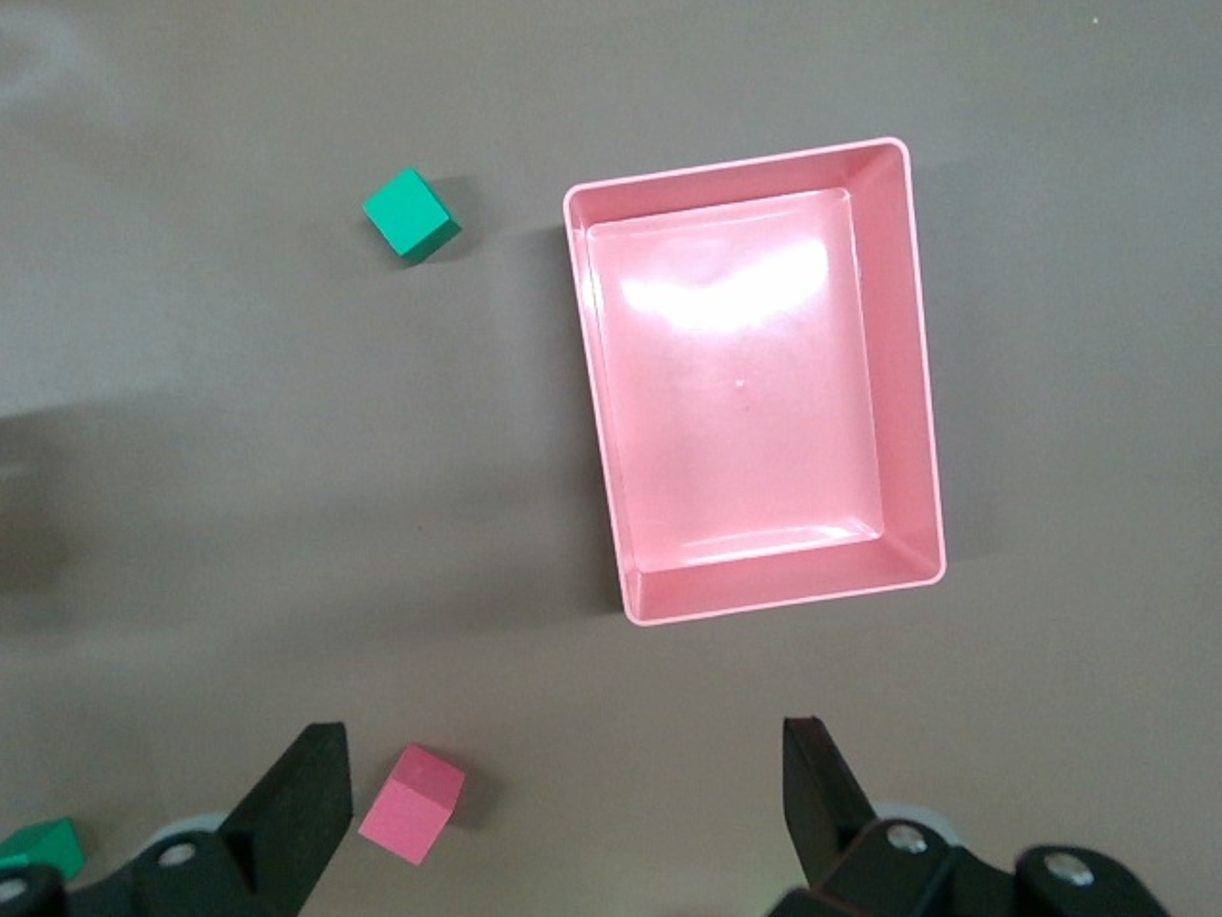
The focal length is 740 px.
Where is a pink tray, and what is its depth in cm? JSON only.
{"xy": [753, 323], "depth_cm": 61.7}
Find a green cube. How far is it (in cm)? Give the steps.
Pixel: (405, 211)
Edge pixels: (387, 186), (436, 249)
Size in pixels = sqrt((436 - 387)^2 + (249 - 186)^2) = 80 px
Physical size: about 5.9 cm
Depth = focal length * physical size / size in pixels = 740 * 5.9 / 80 = 54.6 cm
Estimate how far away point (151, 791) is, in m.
0.686
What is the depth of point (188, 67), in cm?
59.1
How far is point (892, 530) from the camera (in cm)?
62.5
